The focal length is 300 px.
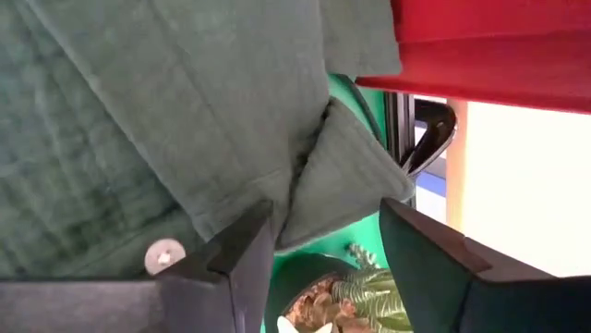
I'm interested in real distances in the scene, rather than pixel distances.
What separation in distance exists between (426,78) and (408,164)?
0.132 metres

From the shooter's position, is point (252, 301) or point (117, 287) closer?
point (117, 287)

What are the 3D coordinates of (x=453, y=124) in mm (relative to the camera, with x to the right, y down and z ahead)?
(147, -40, 277)

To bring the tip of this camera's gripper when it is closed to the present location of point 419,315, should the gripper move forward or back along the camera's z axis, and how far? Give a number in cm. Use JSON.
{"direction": "back", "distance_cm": 3.0}

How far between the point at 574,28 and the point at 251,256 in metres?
0.127

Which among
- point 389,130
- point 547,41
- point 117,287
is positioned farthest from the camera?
point 389,130

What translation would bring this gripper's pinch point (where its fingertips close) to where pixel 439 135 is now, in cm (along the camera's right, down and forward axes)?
(12.3, -4.8, 17.0)

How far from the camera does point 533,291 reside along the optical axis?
46mm

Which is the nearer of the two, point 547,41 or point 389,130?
point 547,41

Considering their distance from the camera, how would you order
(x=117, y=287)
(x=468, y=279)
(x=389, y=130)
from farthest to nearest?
(x=389, y=130) → (x=468, y=279) → (x=117, y=287)

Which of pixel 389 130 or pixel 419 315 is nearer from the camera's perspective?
pixel 419 315

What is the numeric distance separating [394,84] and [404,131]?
3.88 inches

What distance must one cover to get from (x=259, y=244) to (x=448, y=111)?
0.265 m

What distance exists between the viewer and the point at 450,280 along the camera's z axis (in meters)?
0.066

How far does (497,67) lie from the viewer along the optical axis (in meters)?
0.126

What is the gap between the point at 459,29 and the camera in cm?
13.1

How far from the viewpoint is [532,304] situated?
0.046 metres

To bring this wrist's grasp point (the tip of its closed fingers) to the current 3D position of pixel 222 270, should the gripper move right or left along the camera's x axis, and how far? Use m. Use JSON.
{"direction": "left", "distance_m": 0.025}

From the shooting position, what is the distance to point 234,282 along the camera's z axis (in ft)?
0.205

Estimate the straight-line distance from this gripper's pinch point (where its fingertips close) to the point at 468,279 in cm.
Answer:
5.5

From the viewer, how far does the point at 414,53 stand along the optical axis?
0.158m

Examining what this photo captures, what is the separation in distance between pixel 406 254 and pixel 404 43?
0.399 feet

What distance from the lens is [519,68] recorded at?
120 mm

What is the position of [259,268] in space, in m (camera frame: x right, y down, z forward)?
(-0.010, 0.028, 0.083)

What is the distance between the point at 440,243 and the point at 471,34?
4.04 inches

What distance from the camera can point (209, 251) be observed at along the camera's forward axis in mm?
67

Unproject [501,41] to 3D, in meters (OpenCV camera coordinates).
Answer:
(0.083, -0.051, 0.119)
